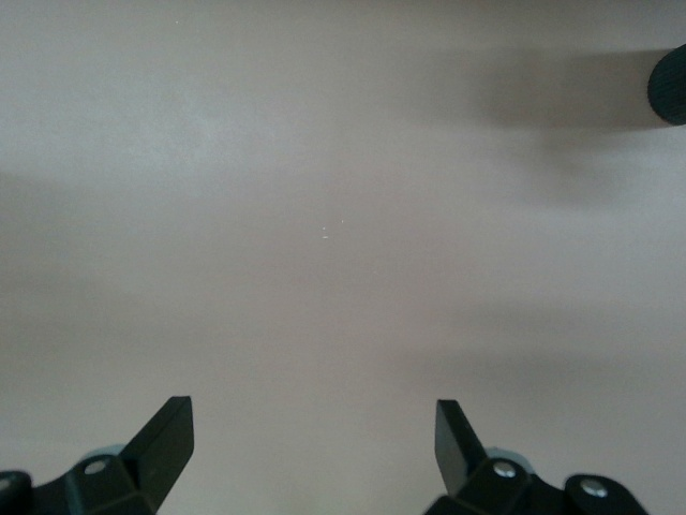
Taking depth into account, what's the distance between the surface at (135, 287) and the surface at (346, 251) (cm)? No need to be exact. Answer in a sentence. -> The estimated distance from the surface at (346, 251) to the surface at (135, 287) is 31 cm.
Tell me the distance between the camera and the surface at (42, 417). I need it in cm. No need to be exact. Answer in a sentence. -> Relative to the camera, the surface at (42, 417) sits at a depth of 63 cm.
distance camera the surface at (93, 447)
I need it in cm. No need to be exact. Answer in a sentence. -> The camera sees the surface at (93, 447) at a depth of 64 cm.
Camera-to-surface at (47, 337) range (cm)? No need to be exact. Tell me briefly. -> The surface at (47, 337) sits 61 cm from the camera.
